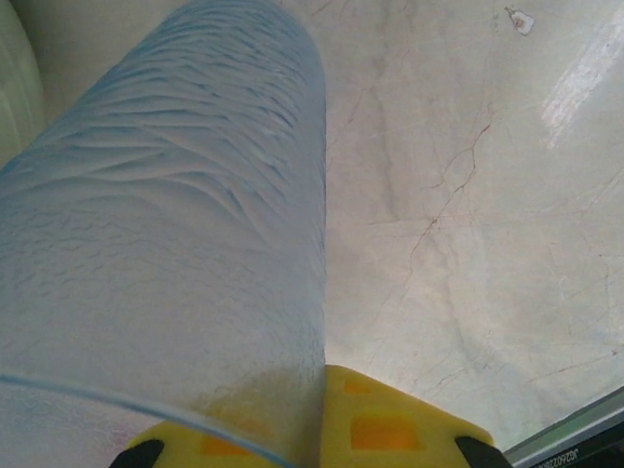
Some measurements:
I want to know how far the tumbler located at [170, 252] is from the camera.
roughly 6.6 cm
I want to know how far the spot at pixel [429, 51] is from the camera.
roughly 15.1 cm
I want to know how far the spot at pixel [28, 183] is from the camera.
roughly 6.8 cm
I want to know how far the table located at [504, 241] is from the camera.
roughly 19.9 cm
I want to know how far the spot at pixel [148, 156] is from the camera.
roughly 7.5 cm
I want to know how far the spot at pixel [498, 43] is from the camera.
roughly 14.5 cm
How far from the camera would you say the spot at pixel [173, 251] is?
roughly 6.7 cm
